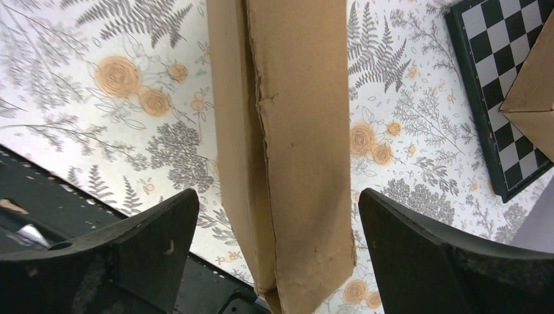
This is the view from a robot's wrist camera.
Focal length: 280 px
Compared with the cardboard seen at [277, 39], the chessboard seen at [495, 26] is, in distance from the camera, farther.
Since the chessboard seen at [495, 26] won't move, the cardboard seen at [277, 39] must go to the right in the image to meet it.
